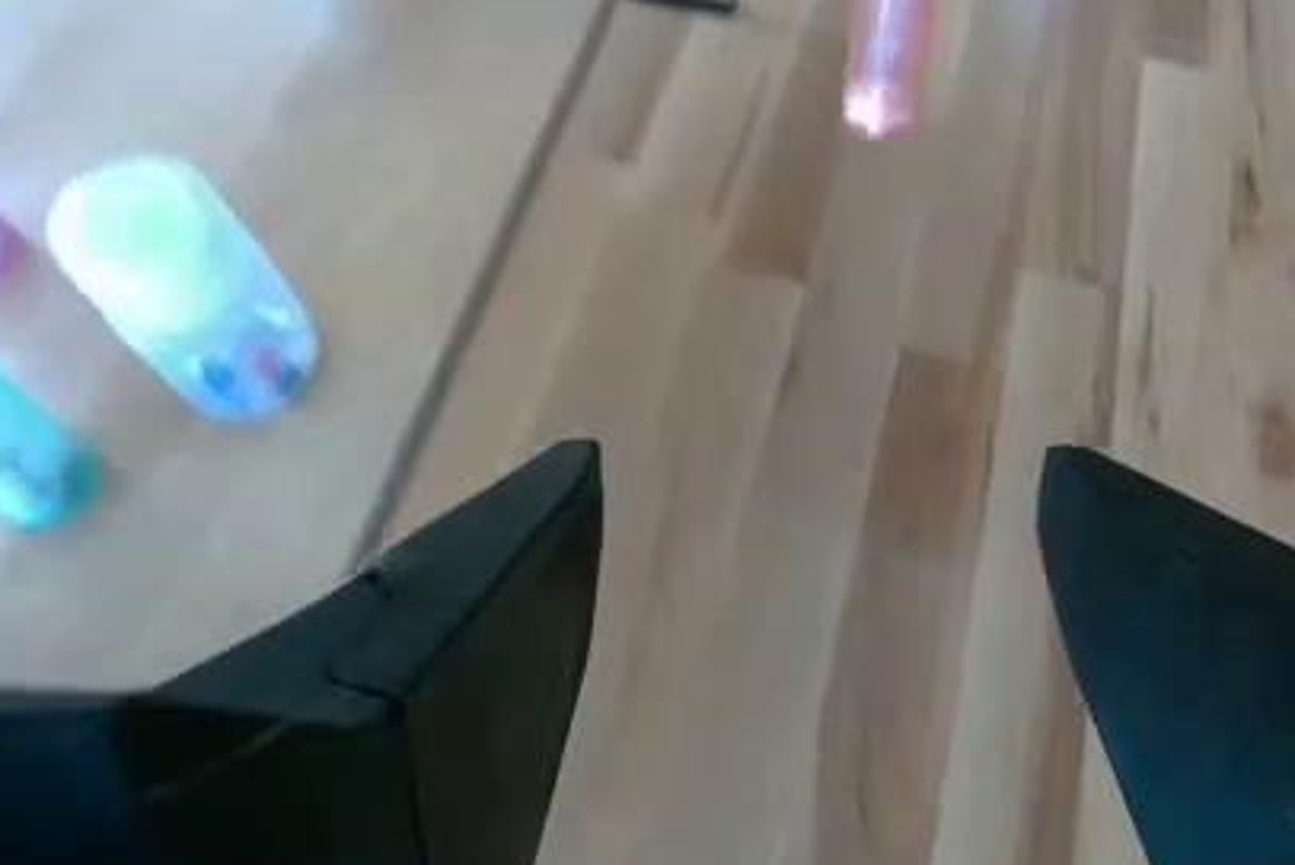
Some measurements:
How far does the camera sit from the white-capped bottle located at (154, 247) (mm)? Return JSON.
Answer:
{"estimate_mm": 202}
What's the real length of the white-capped bottle located at (154, 247), longest dimension (mm)? Return JSON.
Answer:
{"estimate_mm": 66}
Would a ruler show the white-capped bottle located at (154, 247) as wider than 70 millimetres? Return JSON.
Answer:
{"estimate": false}
